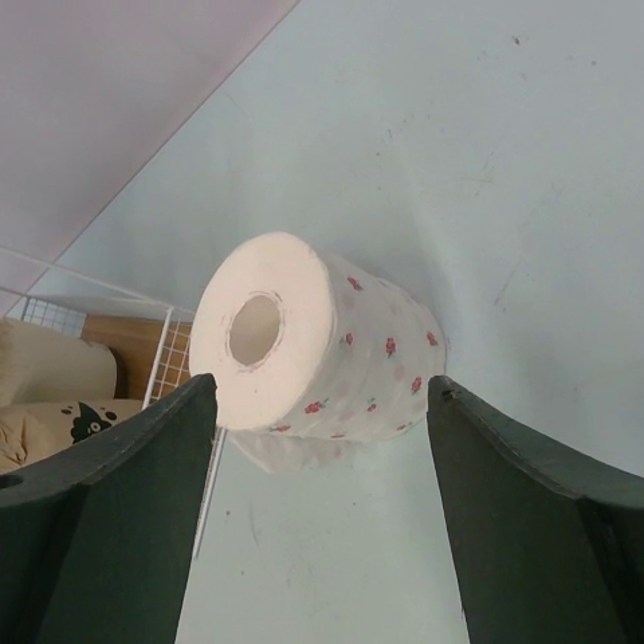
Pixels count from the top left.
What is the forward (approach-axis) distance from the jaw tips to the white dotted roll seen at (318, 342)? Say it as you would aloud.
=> Sixty-four millimetres
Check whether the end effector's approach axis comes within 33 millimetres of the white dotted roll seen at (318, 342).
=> No
